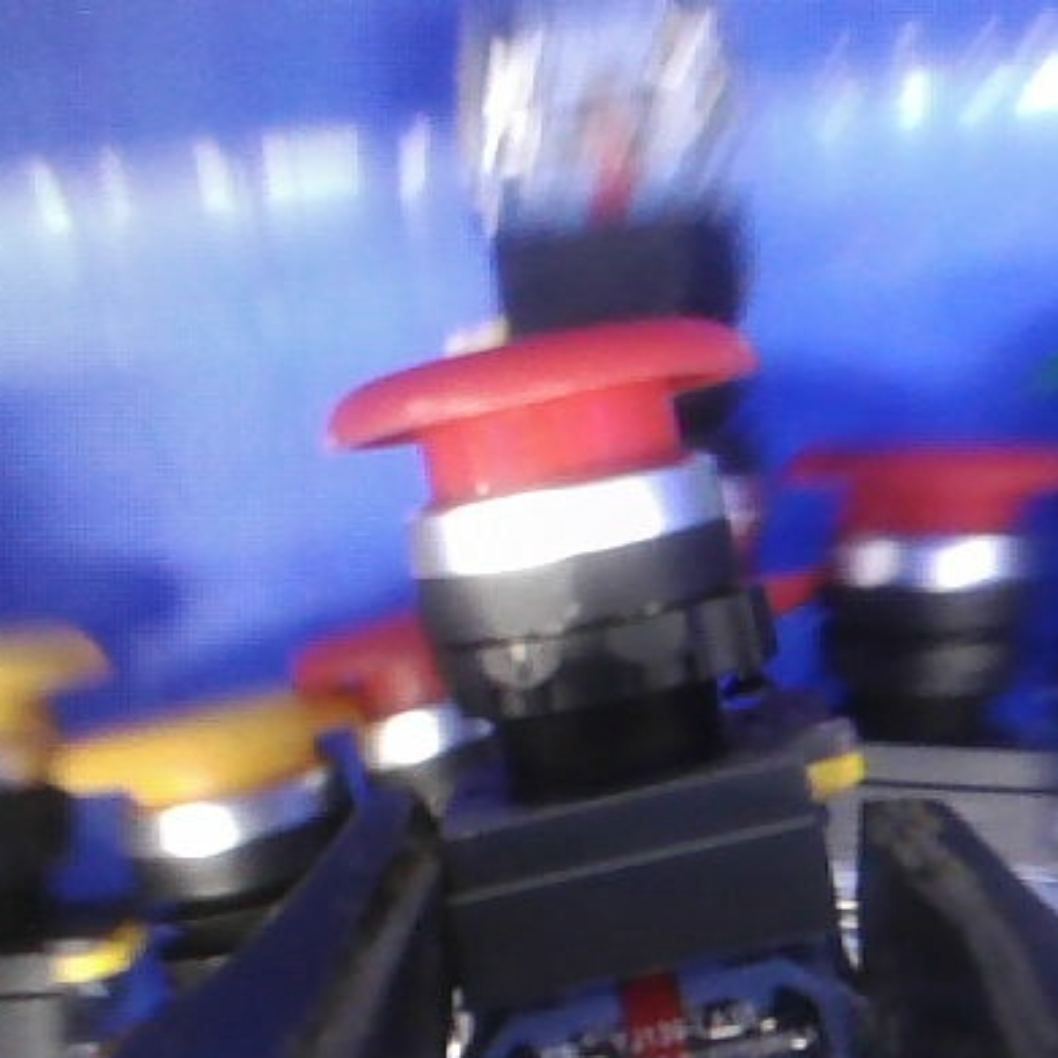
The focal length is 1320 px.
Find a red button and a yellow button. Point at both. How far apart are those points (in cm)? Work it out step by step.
Red button: at (553, 407), depth ≈ 10.7 cm
Yellow button: at (239, 745), depth ≈ 16.5 cm
Gap in the image plane ≈ 5.5 cm
Depth gap = 16.5 − 10.7 = 5.8 cm
Total distance = √(gap in the image plane² + depth gap²) = √(5.5² + 5.8²) = 8.0 cm
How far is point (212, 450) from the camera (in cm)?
19.4
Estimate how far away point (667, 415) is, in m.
0.114
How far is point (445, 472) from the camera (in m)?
0.112
